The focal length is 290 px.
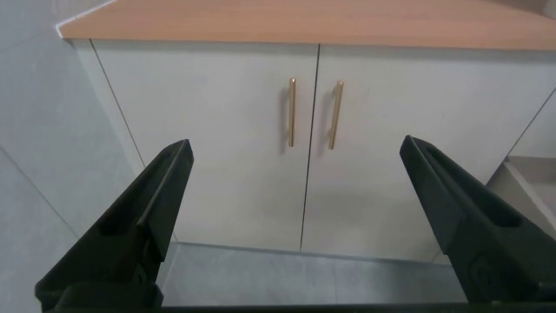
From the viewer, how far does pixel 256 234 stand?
83.0cm

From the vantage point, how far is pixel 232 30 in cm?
43.1

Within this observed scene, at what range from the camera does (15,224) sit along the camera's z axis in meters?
0.416

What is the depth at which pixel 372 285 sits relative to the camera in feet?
2.972

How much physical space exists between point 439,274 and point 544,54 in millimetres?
754

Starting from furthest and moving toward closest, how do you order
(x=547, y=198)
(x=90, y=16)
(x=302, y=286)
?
(x=302, y=286) → (x=547, y=198) → (x=90, y=16)

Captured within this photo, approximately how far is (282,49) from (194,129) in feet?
0.824

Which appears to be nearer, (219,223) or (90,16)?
(90,16)

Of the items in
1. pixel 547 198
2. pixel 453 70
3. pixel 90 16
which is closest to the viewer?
pixel 453 70

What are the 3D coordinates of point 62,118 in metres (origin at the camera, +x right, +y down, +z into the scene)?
(-0.363, -0.069, 0.480)

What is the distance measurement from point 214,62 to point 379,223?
561 millimetres

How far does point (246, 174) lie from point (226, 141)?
0.104 meters

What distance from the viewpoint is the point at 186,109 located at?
0.549m

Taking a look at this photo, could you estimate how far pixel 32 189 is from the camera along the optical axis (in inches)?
17.28

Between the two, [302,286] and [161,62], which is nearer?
[161,62]

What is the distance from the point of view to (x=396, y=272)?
3.058 feet

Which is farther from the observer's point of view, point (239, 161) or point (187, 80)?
point (239, 161)

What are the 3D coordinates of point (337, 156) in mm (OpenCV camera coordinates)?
(129, -5, 592)

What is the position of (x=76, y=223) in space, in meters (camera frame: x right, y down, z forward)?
(-0.373, 0.122, 0.530)

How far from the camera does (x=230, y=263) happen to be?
94.7cm

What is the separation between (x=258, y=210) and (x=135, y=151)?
0.330 m

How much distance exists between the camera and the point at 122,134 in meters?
0.613

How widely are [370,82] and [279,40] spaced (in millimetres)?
165
